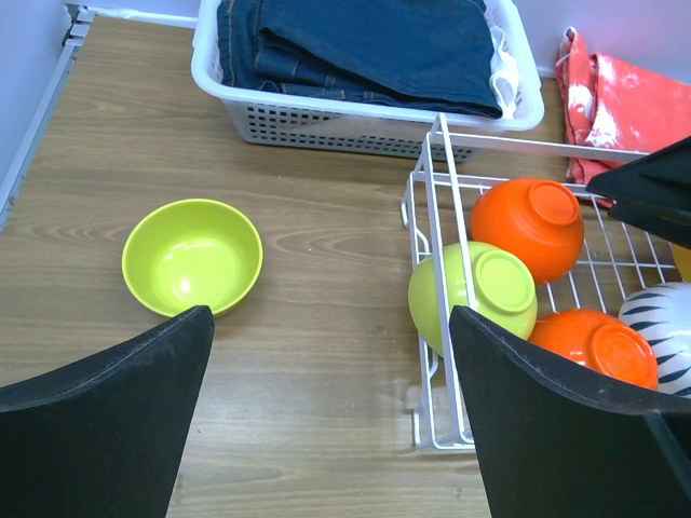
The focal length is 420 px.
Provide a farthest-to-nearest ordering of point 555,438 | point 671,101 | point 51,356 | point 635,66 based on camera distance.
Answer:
1. point 635,66
2. point 671,101
3. point 51,356
4. point 555,438

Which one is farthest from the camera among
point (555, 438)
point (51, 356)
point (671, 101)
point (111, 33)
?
point (671, 101)

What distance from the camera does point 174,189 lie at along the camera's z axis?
437mm

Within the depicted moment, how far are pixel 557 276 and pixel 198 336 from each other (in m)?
0.360

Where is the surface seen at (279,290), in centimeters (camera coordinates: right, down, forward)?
(-6.6, 2.5, 40.6)

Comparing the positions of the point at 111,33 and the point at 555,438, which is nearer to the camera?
the point at 555,438

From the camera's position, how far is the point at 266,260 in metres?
0.418

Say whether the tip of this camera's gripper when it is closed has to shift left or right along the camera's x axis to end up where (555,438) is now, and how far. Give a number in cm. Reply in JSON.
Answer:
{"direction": "right", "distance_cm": 4.4}

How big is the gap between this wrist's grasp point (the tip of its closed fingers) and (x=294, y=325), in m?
0.251

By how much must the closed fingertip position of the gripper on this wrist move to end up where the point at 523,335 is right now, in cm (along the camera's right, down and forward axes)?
(14.1, 3.6, 17.6)

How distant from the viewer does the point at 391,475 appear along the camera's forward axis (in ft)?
1.144

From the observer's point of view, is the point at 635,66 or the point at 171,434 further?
the point at 635,66

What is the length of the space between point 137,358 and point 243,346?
0.287 m

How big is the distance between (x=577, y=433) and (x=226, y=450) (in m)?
0.326

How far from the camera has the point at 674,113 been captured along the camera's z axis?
567mm

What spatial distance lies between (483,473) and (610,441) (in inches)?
2.62

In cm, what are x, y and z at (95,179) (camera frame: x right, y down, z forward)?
(-25.9, -8.7, 42.8)

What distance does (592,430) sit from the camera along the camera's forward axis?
6.4cm

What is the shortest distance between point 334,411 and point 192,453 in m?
0.118

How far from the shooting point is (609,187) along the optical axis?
0.321m

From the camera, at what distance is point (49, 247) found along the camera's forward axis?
1.279 ft

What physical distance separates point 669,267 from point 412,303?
0.341 m

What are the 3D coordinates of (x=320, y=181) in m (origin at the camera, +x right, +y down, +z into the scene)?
(-0.031, -0.092, 0.471)

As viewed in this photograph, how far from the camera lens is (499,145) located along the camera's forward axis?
1.293ft

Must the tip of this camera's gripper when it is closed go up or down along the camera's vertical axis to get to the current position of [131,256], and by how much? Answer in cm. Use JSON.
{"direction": "up", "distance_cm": 2.5}

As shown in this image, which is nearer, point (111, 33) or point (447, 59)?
point (447, 59)

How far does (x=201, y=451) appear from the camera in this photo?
13.19 inches
